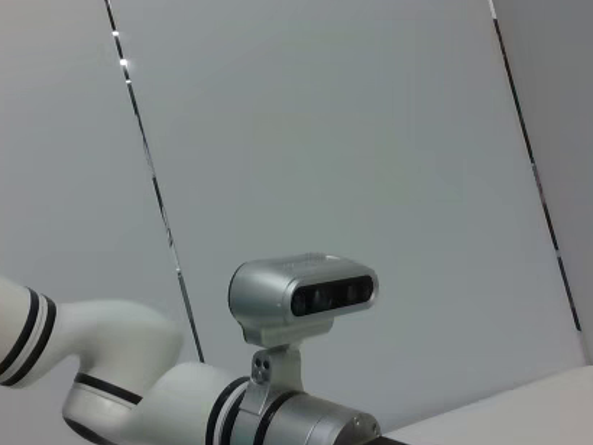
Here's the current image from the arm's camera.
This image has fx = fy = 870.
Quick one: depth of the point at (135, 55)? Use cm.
88.4 centimeters.

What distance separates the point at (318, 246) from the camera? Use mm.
920 millimeters.

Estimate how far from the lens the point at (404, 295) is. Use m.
0.938 meters.

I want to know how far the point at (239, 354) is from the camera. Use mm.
904 millimeters.

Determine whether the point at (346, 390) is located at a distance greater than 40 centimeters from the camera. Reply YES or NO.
YES.

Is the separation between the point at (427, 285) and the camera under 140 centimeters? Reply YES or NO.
YES.

